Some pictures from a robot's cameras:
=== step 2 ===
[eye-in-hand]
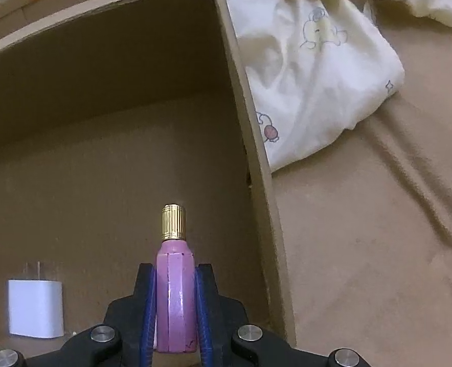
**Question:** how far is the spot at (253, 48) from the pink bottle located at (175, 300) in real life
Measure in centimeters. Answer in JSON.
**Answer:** {"estimate_cm": 19.8}

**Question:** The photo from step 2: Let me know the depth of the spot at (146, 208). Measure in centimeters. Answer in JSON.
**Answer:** {"estimate_cm": 21.4}

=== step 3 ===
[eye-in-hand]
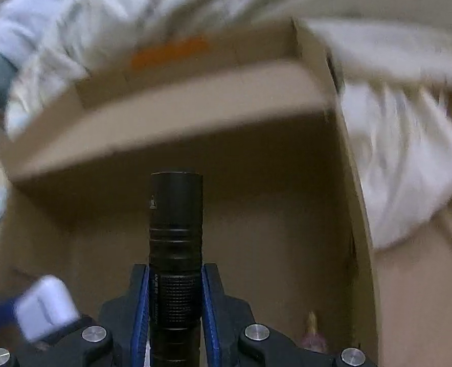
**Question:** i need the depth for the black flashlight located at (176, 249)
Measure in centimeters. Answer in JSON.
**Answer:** {"estimate_cm": 10.7}

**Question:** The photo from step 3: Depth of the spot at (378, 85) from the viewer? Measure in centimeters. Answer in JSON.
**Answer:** {"estimate_cm": 28.6}

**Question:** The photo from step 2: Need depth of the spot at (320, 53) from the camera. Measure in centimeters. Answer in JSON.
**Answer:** {"estimate_cm": 22.0}

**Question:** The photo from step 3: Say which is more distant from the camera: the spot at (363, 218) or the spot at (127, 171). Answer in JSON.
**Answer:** {"estimate": "spot at (127, 171)"}

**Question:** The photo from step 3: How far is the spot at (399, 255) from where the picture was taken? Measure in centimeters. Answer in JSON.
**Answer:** {"estimate_cm": 23.1}

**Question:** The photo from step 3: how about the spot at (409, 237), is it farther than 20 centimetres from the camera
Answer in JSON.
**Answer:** {"estimate": true}

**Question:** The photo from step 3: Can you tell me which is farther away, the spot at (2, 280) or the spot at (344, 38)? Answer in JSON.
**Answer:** {"estimate": "spot at (344, 38)"}

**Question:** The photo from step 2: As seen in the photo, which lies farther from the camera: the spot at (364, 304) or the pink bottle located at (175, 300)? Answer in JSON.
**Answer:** {"estimate": "spot at (364, 304)"}

